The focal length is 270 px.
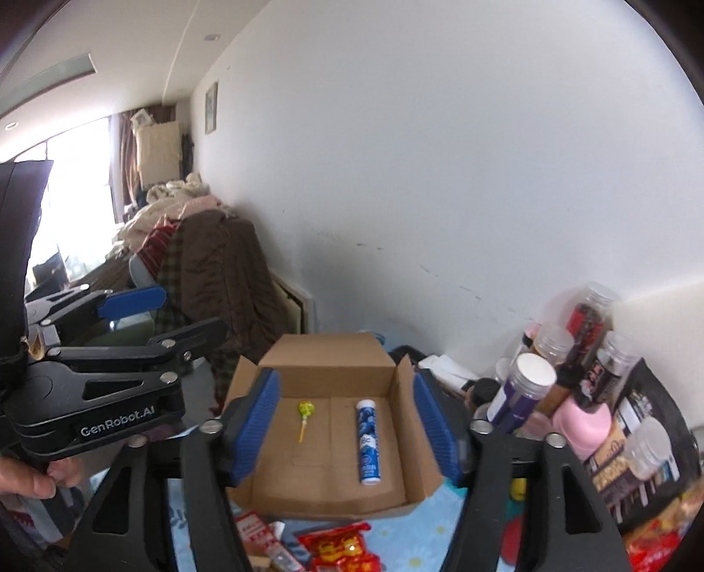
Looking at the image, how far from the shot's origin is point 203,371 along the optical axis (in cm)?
80.0

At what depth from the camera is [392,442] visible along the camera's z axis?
396 millimetres

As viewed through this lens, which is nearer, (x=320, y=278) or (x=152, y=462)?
(x=152, y=462)

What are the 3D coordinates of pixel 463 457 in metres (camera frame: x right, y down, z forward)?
(0.038, 0.052, 0.073)

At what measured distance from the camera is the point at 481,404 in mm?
368

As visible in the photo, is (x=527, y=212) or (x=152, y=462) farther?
(x=527, y=212)

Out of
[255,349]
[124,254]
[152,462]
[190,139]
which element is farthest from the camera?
[190,139]

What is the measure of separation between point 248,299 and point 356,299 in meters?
0.379

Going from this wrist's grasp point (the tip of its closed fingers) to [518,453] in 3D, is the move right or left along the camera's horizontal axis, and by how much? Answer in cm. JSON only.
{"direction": "right", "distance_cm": 5.9}

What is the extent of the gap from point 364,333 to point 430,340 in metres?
0.163

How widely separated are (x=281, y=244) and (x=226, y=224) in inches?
10.88

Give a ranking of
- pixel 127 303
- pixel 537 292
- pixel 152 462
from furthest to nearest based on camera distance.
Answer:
pixel 537 292 > pixel 127 303 > pixel 152 462

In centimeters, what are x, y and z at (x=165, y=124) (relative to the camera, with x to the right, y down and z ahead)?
(-184.5, -178.5, 184.7)

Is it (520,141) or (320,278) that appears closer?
(520,141)

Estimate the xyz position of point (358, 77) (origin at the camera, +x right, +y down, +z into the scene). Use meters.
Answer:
(0.030, -0.556, 0.507)

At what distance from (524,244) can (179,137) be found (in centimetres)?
303.1

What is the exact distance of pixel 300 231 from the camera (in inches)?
36.01

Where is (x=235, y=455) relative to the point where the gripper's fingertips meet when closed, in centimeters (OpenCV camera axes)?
(-3.8, 1.4, -5.6)

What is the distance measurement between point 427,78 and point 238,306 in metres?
0.838

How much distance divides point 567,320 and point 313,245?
2.461ft

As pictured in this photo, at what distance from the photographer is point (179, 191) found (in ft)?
5.659

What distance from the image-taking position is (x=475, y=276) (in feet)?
1.555

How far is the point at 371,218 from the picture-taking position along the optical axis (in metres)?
0.644

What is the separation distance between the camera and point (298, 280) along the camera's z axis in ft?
3.382

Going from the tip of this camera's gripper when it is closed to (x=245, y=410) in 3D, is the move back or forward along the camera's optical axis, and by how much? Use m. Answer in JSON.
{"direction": "back", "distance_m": 0.036}

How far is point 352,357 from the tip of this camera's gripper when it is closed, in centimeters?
35.6

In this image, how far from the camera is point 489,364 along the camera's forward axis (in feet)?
1.620
